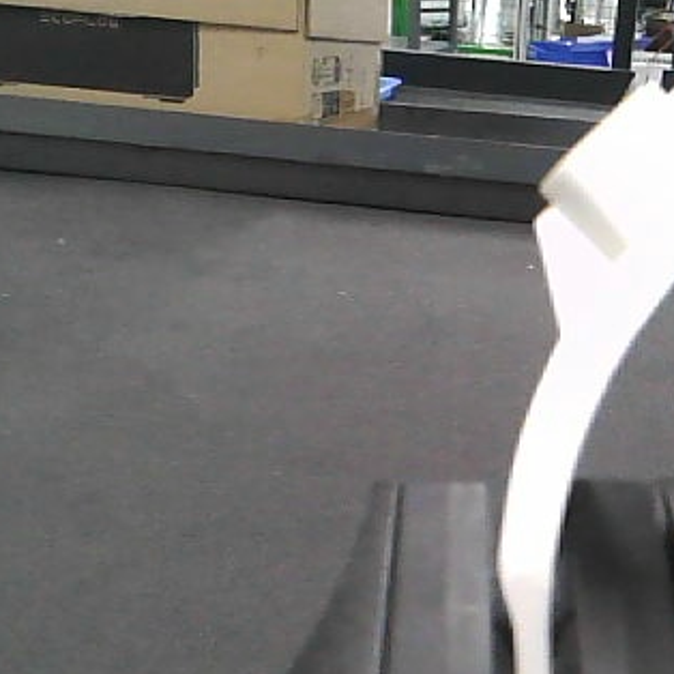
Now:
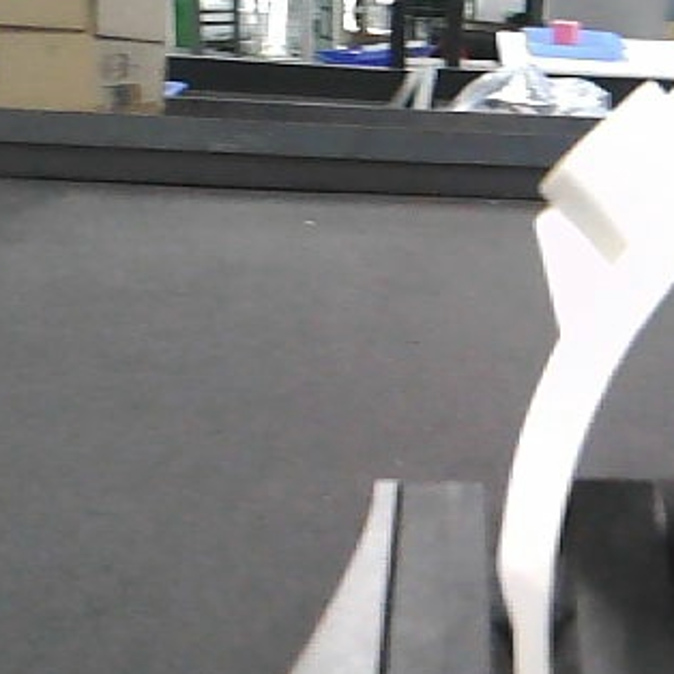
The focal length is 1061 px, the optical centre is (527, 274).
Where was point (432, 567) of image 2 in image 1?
moved
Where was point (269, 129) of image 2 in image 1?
[486, 149]
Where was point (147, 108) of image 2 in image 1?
[359, 117]
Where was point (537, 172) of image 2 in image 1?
out of view
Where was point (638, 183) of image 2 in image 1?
moved
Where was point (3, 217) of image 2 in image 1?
[199, 236]
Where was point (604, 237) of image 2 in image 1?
moved
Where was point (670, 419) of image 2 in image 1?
out of view
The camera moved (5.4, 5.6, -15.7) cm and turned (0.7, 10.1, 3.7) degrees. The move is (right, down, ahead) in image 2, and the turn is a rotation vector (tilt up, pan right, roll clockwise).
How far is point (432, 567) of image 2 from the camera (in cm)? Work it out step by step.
In image 1: it moved, so can't triangulate
Depth ≈ 9.6 cm
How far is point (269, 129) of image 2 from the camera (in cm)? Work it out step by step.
In image 1: (486, 149)
Lens distortion: small
Corrected for the turn = (486, 149) rotated by (-0.7, -10.1, -3.7) degrees = (288, 168)
Parallax in y = 168 - 129 = 39 px
Pixels from centre = 168 - 274 = -106 px
Depth = (focal length · move down - pixels from centre · move ahead) / parallax = (1061 · 5.6 - (-106) · (-15.7)) / 39 = (5941.6 - 1664.2) / 39 = 4277.4 / 39 = 109.7 cm
